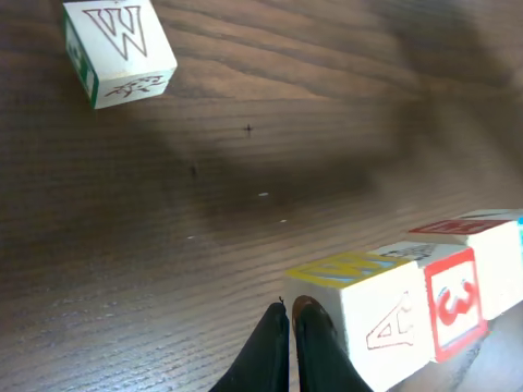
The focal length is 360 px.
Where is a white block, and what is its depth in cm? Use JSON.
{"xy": [119, 48], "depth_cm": 12.8}
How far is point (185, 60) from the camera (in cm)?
17.4
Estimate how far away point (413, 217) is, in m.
0.248
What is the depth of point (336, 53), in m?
0.230
